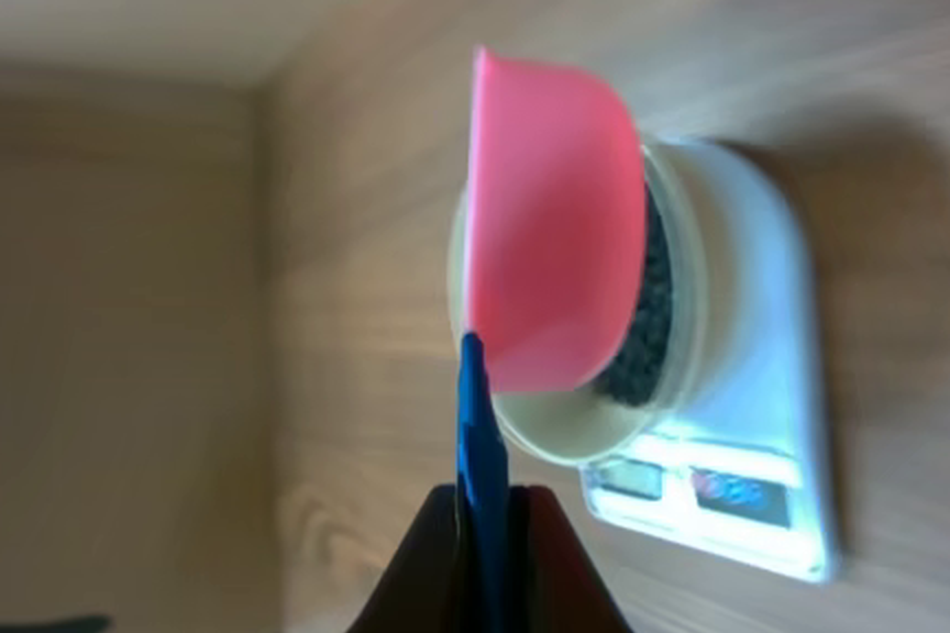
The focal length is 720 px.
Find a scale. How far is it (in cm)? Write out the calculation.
Location: (715, 482)
Opposite edges: (701, 548), (791, 214)
Apparent size = √((791 - 701)² + (548 - 214)²) = 346 px
Real size ≈ 18.1 cm
Distance = focal length × real size / apparent size = 720 × 18.1 / 346 = 37.7 cm
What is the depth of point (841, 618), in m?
0.332
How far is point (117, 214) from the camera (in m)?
0.934
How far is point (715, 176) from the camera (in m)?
0.339
